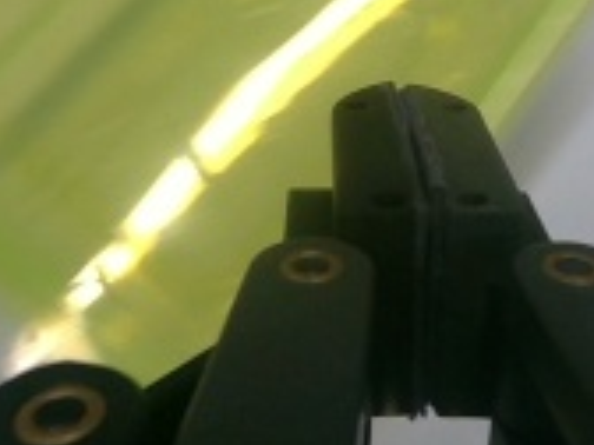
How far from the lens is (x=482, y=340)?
0.09 meters

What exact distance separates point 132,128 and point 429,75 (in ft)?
0.25

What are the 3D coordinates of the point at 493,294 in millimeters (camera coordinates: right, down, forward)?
(21, 8, 82)

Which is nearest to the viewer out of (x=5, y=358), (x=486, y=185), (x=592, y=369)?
(x=592, y=369)

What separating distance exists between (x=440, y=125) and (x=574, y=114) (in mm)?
100

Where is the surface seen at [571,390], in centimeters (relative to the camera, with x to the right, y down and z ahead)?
(2.3, 1.4, 6.4)

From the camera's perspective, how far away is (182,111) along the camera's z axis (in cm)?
19.5

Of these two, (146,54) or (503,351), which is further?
(146,54)

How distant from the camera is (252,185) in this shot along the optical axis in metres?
0.19

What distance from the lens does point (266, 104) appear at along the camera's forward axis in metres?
0.20

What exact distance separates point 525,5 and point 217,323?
0.382 feet

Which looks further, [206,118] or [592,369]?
[206,118]

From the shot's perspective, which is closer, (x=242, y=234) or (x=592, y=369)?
(x=592, y=369)

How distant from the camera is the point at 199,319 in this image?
0.18m

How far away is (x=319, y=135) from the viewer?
0.636 feet

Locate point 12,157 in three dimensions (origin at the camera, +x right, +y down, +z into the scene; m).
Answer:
(-0.069, -0.016, 0.192)

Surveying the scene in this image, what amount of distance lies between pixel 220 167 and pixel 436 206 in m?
0.11

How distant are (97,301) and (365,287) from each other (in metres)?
0.12

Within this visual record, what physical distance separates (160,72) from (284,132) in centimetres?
3.6

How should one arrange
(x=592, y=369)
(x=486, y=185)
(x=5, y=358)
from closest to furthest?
(x=592, y=369) → (x=486, y=185) → (x=5, y=358)

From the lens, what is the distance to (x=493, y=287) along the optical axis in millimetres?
82

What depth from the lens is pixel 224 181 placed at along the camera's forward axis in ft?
0.62

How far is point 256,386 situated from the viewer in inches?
2.50
